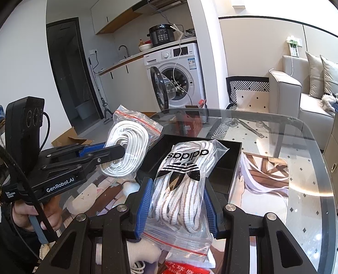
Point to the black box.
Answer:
(226, 157)

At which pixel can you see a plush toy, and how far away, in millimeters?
(86, 197), 295 millimeters

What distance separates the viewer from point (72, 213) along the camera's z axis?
0.823ft

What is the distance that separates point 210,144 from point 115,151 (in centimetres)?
11.6

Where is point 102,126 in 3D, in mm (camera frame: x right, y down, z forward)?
(-1095, -181, 2168)

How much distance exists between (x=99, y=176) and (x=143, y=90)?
159.6 centimetres

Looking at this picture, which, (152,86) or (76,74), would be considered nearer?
(152,86)

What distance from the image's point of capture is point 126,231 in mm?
61

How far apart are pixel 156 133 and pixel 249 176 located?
0.204 m

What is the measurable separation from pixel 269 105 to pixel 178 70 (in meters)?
1.036

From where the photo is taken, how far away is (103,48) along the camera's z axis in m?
1.993

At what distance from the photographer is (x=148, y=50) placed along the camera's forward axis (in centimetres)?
135.2

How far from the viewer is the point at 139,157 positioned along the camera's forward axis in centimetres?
18.5

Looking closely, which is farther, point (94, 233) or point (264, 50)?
point (264, 50)

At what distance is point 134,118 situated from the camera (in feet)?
0.670

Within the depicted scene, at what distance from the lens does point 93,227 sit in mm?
60

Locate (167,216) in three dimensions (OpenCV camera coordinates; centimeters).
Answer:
(-0.1, 5.8, 9.2)

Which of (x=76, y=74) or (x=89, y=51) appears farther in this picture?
(x=76, y=74)

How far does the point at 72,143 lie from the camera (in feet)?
4.201
